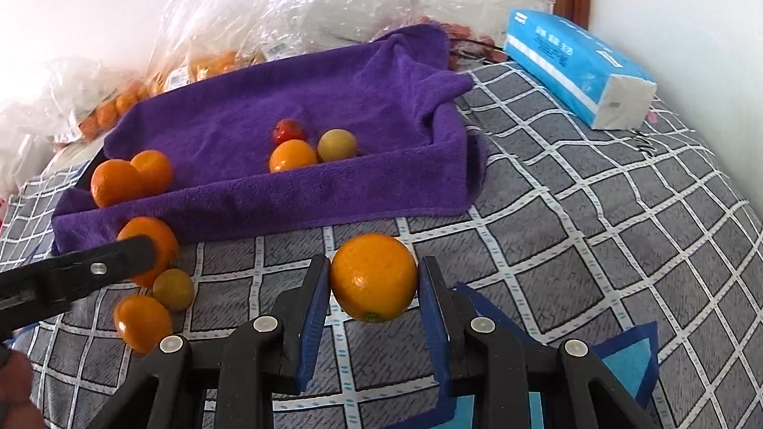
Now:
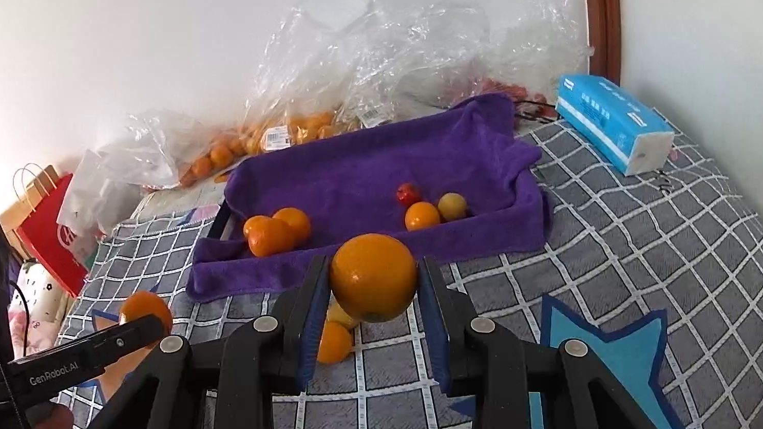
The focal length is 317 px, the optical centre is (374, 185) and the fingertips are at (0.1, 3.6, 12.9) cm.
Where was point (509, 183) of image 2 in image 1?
[422, 119]
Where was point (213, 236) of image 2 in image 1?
[80, 187]
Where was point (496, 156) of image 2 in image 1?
[412, 90]
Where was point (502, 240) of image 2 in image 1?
[402, 196]
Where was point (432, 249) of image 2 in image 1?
[297, 202]
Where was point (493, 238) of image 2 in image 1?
[387, 191]
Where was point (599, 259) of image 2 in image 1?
[555, 236]
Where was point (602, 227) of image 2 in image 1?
[560, 190]
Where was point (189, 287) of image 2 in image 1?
[54, 246]
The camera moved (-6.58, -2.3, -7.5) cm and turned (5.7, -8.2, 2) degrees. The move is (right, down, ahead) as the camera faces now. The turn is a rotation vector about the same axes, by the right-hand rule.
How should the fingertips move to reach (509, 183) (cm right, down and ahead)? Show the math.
Same point in image 1: (422, 119)
Lens distortion: too large to triangulate
Depth by eye ≈ 28.0 cm
Right of the camera ≈ 12.7 cm
Down from the camera ≈ -0.2 cm
Offset = (right, down, depth) - fingertips = (12.7, -0.2, 28.0) - (0.1, 3.6, 12.9) = (12.6, -3.8, 15.1) cm
Would the fingertips close on that exact spot? no
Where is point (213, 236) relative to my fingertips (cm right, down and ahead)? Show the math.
Same point in image 1: (80, 187)
Lens distortion: too large to triangulate
Depth by eye ≈ 31.1 cm
Right of the camera ≈ -17.6 cm
Down from the camera ≈ 5.6 cm
Offset = (right, down, depth) - fingertips = (-17.6, 5.6, 31.1) - (0.1, 3.6, 12.9) = (-17.7, 2.0, 18.2) cm
Would the fingertips close on that exact spot? no
